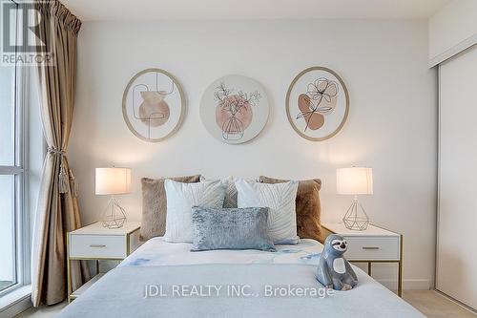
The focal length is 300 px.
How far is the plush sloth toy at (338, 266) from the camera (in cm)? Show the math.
Edges: (336, 233), (336, 290)
Real span ~ 26.4 cm
Apparent span = 290 - 233 = 57 px
Depth = focal length * real span / apparent span = 300 * 26.4 / 57 = 138.9 cm
